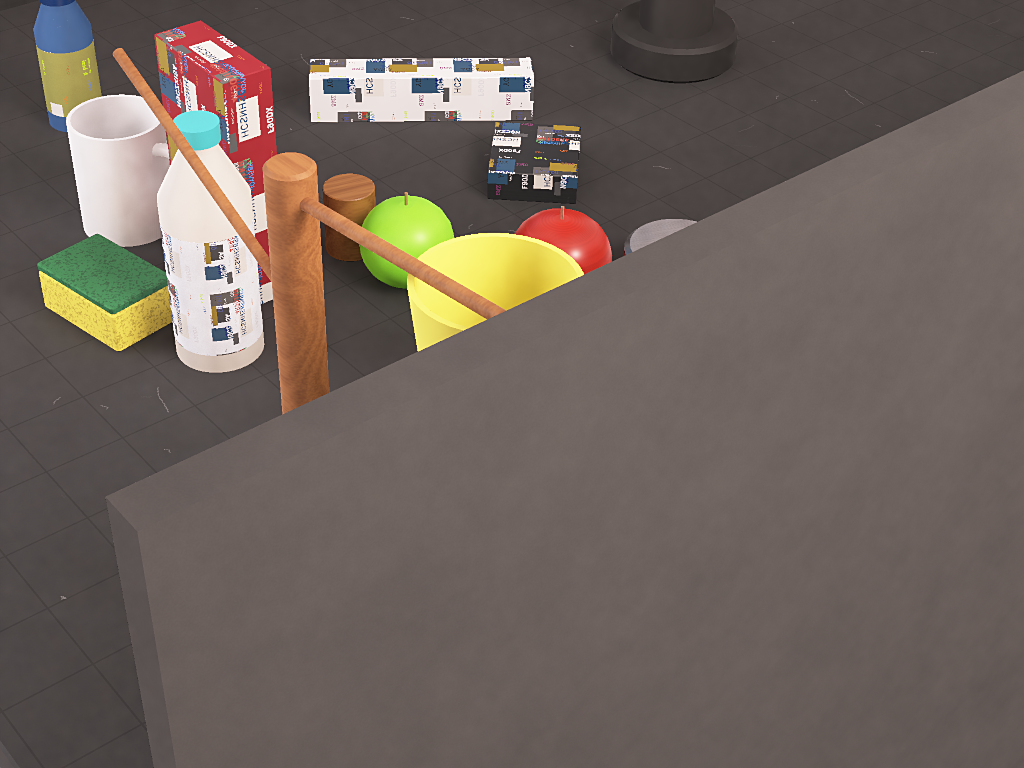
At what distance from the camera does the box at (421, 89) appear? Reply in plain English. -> Close to 138.9 cm.
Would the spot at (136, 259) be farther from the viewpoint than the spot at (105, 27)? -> No
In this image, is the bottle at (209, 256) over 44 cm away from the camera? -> Yes
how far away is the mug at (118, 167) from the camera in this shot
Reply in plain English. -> About 119.4 cm.
